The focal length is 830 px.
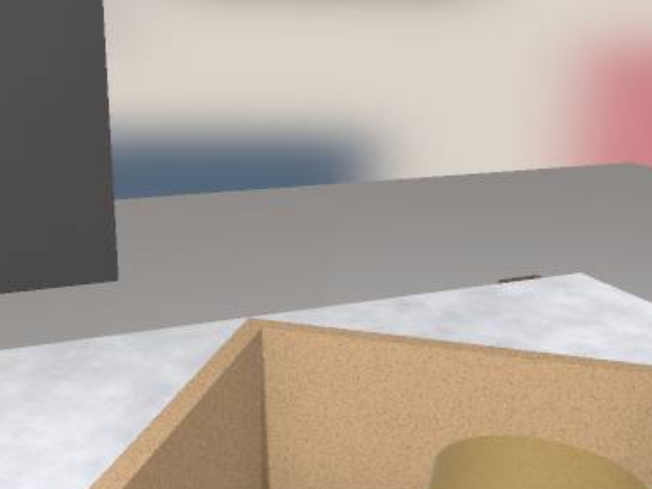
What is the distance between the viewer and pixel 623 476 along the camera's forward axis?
0.298 metres

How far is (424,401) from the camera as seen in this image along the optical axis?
48.9 cm

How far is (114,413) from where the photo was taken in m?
0.639

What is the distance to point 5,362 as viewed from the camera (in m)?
0.724

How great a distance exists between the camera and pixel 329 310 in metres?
0.874

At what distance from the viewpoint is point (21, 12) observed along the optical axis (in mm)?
588

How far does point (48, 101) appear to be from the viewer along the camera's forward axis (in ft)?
2.003

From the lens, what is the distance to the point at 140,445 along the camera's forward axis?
361 mm

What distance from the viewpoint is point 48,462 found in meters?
0.566
